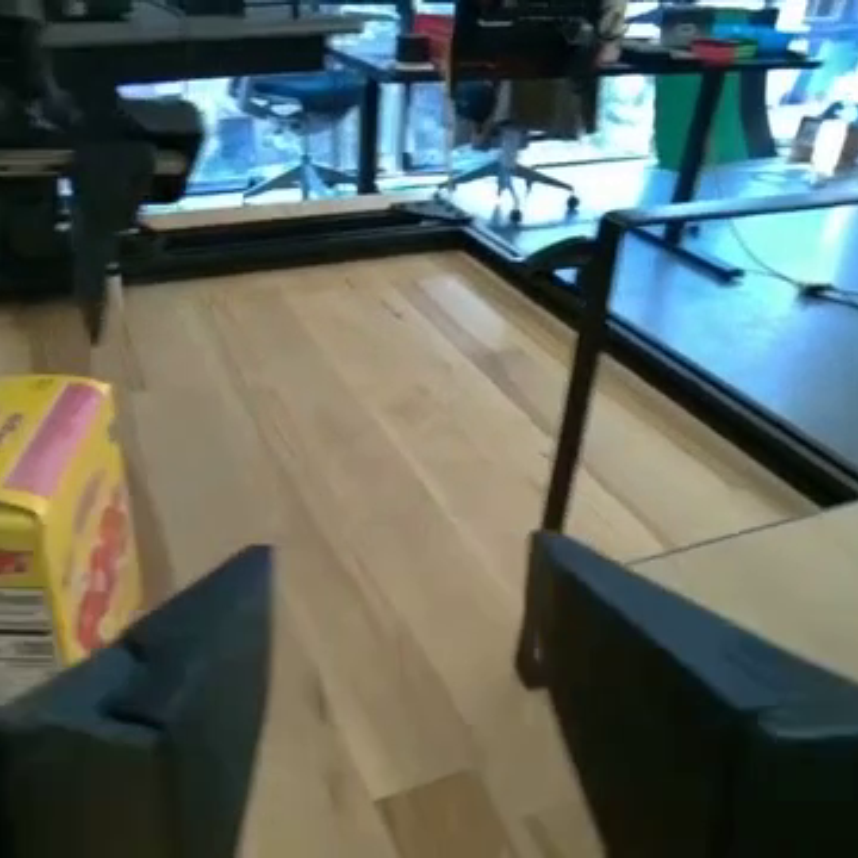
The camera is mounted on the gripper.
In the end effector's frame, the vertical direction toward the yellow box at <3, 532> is down.
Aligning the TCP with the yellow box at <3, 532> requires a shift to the left.
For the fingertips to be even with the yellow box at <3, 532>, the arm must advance 71 mm.
